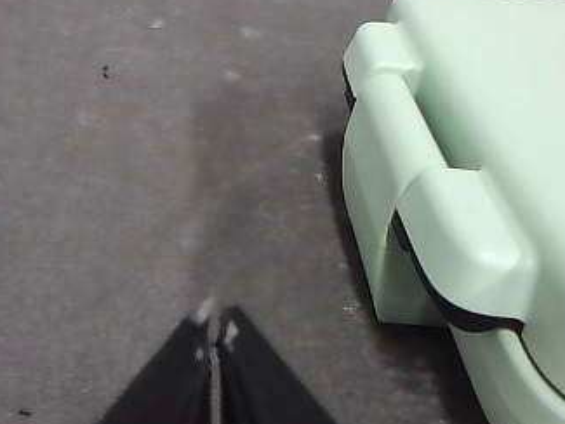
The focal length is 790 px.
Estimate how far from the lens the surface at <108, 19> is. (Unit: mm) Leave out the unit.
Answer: 513
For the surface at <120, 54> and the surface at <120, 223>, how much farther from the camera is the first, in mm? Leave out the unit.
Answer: 133
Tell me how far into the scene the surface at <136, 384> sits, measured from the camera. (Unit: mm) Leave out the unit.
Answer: 96
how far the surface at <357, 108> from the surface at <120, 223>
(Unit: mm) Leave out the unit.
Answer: 114
